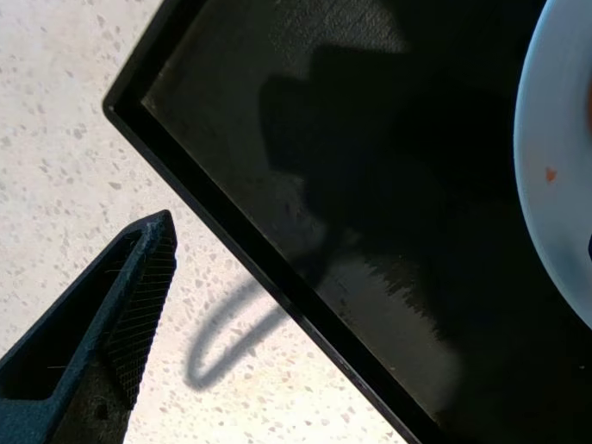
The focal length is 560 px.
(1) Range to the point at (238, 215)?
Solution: The range from the camera to the point at (238, 215) is 0.209 meters.
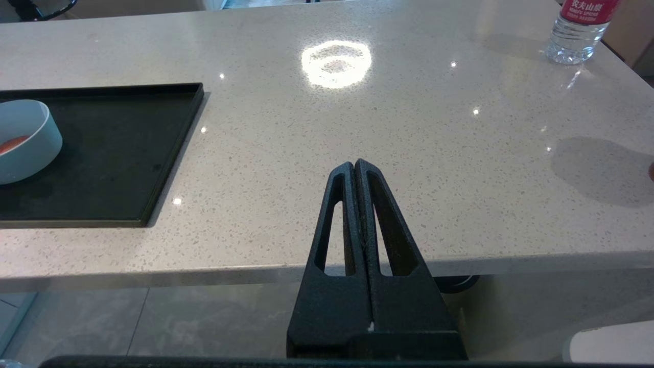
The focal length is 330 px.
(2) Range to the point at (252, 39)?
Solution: The range from the camera to the point at (252, 39) is 0.584 meters.
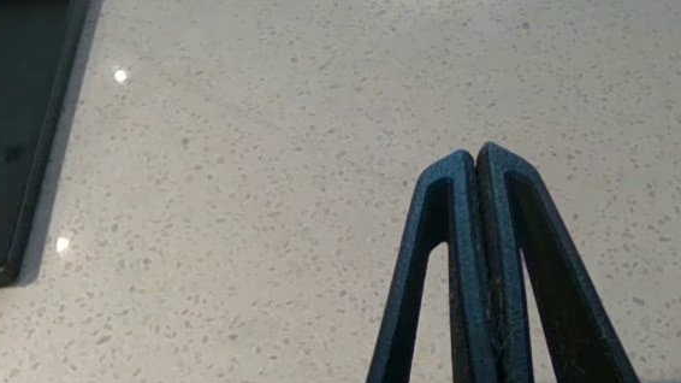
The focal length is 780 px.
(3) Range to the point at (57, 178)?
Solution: The range from the camera to the point at (57, 178) is 0.399 meters.
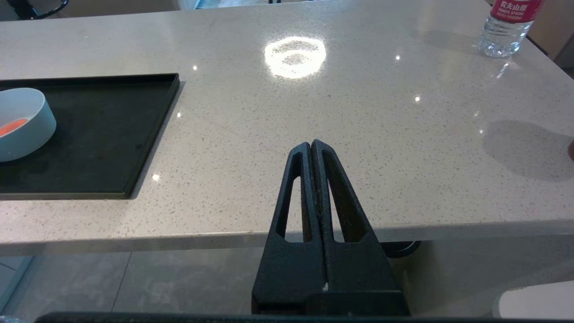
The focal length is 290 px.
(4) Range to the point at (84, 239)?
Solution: The range from the camera to the point at (84, 239) is 0.308 meters.
